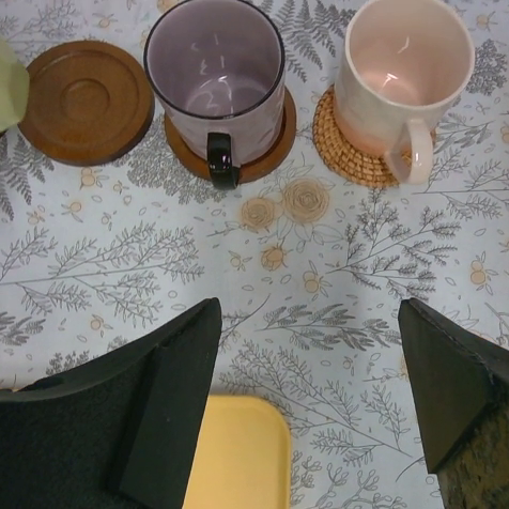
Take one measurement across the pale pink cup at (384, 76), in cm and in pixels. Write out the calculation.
True span ≈ 7.6 cm
Edge pixels: (342, 59), (451, 104)
Span in the image = sqrt((451 - 342)^2 + (104 - 59)^2) = 118 px
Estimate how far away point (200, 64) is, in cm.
31.1
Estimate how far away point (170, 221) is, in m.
0.34
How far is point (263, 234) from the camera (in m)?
0.34
